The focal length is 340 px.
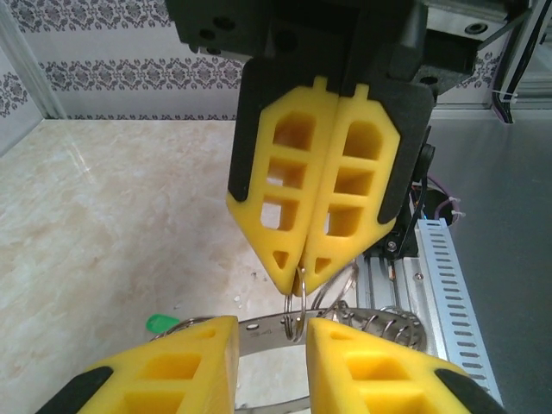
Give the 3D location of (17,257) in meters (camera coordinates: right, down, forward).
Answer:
(-0.369, 0.069, 0.490)

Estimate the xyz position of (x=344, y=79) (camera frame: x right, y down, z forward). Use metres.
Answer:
(0.020, -0.034, 0.089)

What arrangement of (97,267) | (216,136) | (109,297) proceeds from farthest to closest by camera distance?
(216,136) → (97,267) → (109,297)

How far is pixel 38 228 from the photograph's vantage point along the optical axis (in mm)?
530

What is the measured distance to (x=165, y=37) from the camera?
69.3 cm

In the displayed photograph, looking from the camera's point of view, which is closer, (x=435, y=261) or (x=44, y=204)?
(x=435, y=261)

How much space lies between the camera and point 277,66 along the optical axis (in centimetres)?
8.8

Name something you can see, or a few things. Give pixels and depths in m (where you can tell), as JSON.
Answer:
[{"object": "key", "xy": [158, 323], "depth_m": 0.397}, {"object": "ring", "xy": [304, 315]}, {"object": "table", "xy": [103, 216], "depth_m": 0.539}]

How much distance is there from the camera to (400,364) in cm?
6.7

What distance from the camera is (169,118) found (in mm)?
830

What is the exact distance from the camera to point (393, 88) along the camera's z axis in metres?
0.09

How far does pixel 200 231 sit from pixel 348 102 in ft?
1.42

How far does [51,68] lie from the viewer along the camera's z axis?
2.563ft

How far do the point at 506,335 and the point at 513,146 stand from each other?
379mm

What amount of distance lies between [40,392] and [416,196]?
53.8 cm

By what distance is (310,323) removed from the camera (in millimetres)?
87

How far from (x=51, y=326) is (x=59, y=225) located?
184mm

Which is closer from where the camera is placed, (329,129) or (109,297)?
(329,129)
